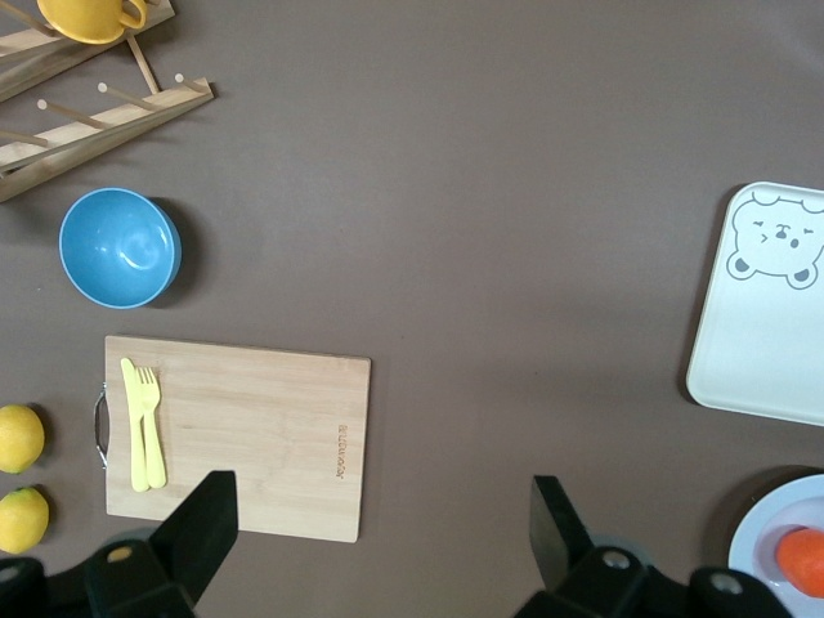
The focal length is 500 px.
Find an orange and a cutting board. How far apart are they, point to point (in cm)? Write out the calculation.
Orange: pixel (800, 554), depth ~ 57.9 cm
Cutting board: pixel (276, 417), depth ~ 61.7 cm
Gap in the image plane ~ 64.0 cm
Depth gap = 61.7 - 57.9 = 3.8 cm
Straight-line distance = sqrt(gap in the image plane**2 + depth gap**2) = sqrt(64.0**2 + 3.8**2) = 64.1 cm
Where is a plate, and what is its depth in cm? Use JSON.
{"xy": [791, 507], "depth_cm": 60.4}
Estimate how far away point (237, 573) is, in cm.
66.0
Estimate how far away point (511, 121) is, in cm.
57.0
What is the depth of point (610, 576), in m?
0.099
